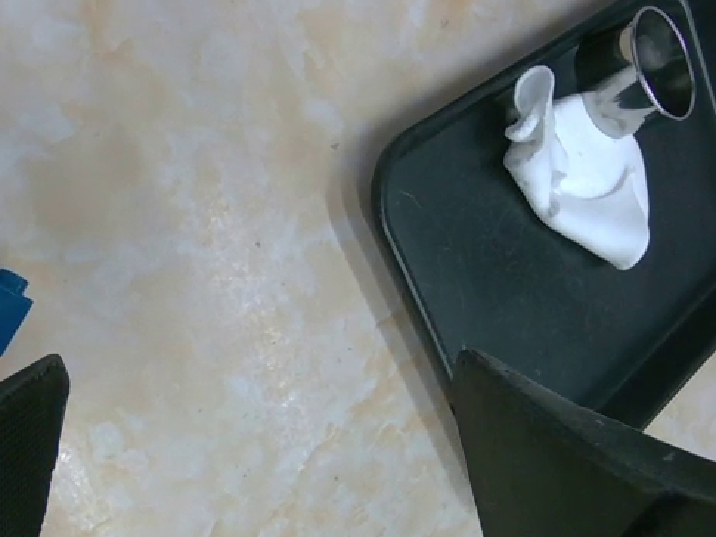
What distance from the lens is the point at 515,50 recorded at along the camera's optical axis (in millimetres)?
389

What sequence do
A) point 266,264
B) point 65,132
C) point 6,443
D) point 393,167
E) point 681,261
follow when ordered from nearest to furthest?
1. point 6,443
2. point 65,132
3. point 266,264
4. point 393,167
5. point 681,261

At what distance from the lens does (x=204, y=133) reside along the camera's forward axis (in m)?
0.275

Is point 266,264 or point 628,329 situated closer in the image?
point 266,264

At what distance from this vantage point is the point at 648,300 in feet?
1.532

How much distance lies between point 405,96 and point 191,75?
11.8cm

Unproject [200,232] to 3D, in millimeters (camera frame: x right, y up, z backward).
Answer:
(-70, 16, -275)

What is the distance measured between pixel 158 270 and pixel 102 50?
93 millimetres

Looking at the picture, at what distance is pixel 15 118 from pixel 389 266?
189 mm

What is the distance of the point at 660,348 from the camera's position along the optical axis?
1.547ft

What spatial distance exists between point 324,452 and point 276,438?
2.8 centimetres

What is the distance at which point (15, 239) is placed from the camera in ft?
0.753

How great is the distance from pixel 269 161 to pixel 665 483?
0.772 feet

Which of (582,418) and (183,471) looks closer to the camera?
(582,418)

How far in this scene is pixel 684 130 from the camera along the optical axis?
488 millimetres

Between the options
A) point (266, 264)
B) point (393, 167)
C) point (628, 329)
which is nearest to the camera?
point (266, 264)

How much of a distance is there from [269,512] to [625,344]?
0.276m

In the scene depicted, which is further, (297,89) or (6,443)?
(297,89)

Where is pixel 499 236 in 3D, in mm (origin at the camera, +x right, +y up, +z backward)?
(79, 18, -382)

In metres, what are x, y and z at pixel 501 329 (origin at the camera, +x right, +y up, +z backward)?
(0.081, -0.036, -0.384)

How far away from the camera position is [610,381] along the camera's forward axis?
44.5cm

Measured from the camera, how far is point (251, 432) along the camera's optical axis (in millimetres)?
290

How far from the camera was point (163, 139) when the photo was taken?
264 mm
